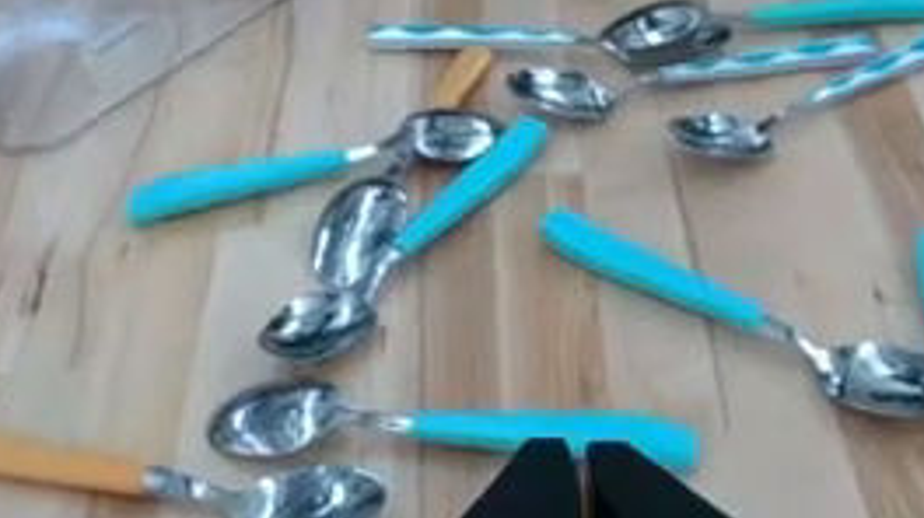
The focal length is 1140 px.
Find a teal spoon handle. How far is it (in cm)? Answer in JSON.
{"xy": [596, 250], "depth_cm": 50.4}
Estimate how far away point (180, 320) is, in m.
0.50
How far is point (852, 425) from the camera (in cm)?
43.9
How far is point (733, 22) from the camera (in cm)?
64.3
